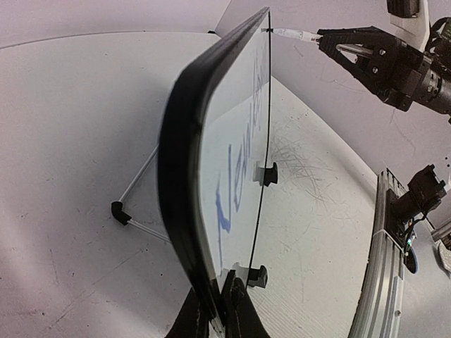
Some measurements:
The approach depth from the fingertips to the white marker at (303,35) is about 0.170m.
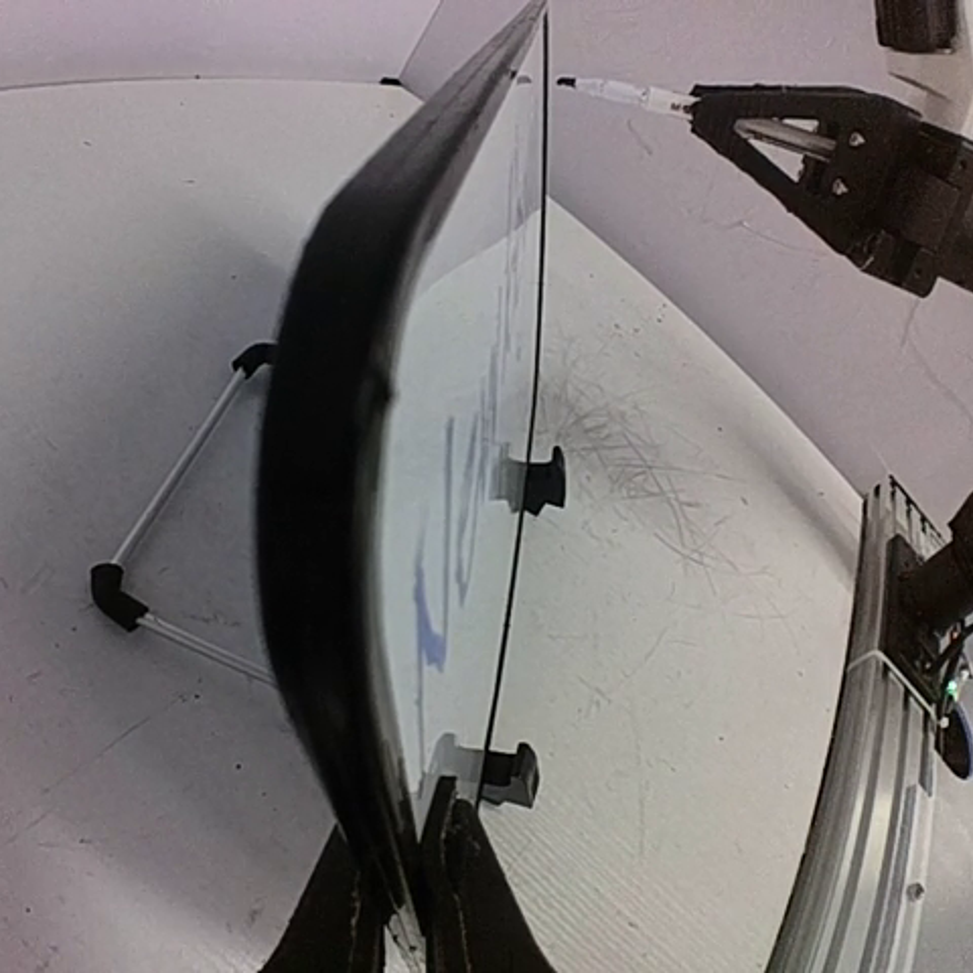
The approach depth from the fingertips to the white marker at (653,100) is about 0.213m.
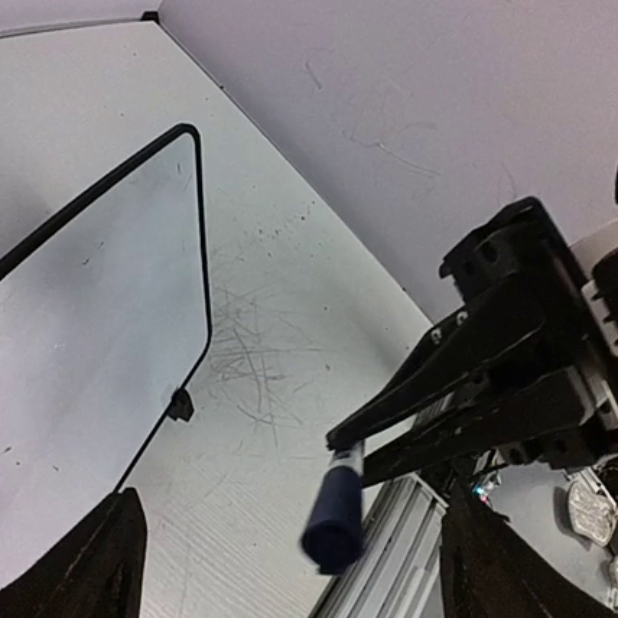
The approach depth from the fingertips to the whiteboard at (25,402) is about 0.093m.
